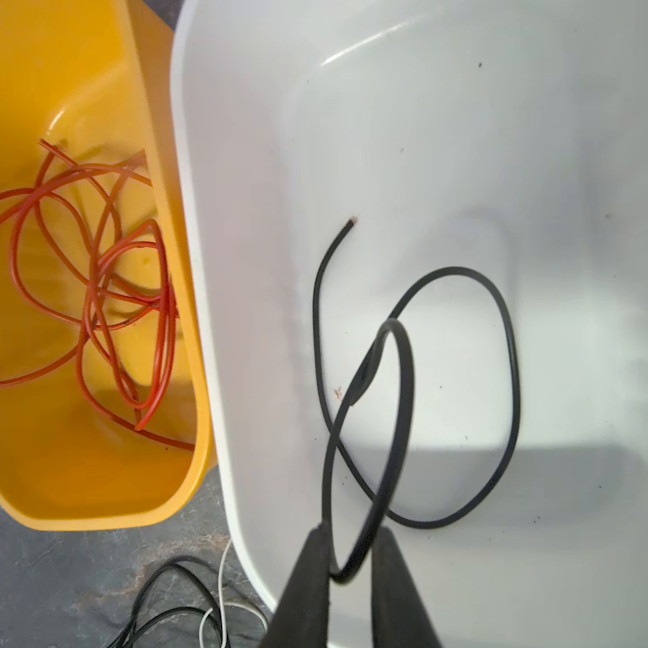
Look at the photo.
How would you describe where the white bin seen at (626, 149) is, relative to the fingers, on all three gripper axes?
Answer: It needs 10 centimeters right, 8 centimeters up and 8 centimeters forward.
